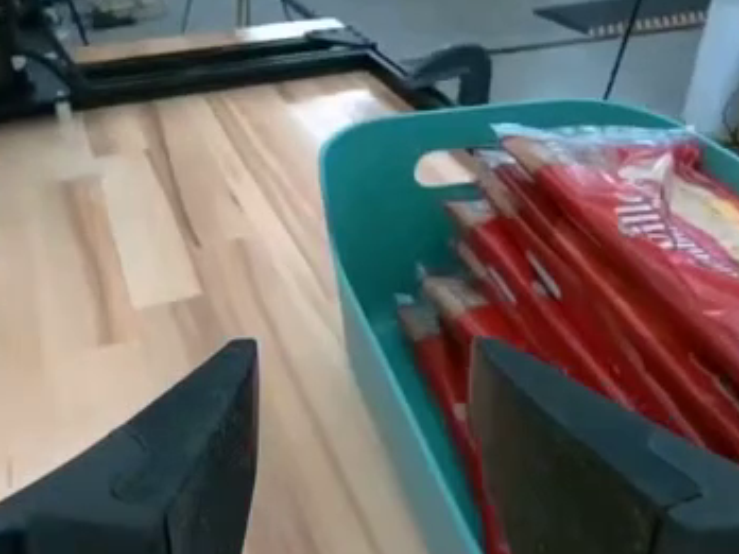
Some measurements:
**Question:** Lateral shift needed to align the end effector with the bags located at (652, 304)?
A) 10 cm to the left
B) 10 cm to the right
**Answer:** B

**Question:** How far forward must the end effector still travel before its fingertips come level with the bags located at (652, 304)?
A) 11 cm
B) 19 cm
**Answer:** A

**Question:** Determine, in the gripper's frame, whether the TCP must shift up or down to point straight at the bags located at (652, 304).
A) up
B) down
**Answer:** B

